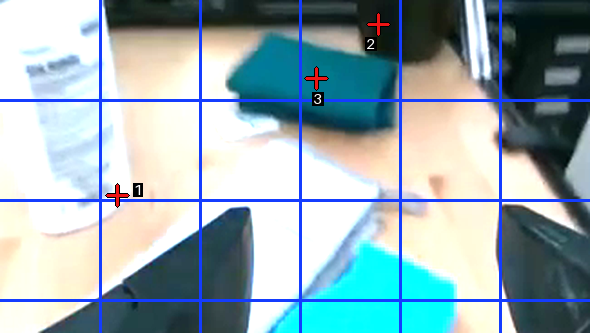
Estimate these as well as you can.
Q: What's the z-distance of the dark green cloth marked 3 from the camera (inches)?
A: 19.4 inches
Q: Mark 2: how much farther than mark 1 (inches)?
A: 6.0 inches
